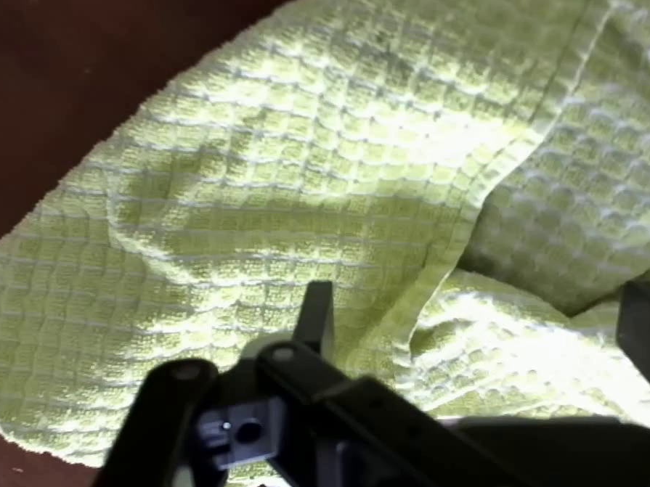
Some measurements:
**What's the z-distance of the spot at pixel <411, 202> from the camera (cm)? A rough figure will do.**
19 centimeters

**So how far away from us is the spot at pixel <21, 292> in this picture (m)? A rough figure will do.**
0.21 meters

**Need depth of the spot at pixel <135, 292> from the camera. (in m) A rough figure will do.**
0.20 meters

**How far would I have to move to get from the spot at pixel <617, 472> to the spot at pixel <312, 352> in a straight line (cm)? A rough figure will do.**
6 centimeters

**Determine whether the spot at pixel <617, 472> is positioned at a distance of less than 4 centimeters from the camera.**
nope

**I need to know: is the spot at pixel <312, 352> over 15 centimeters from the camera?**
nope

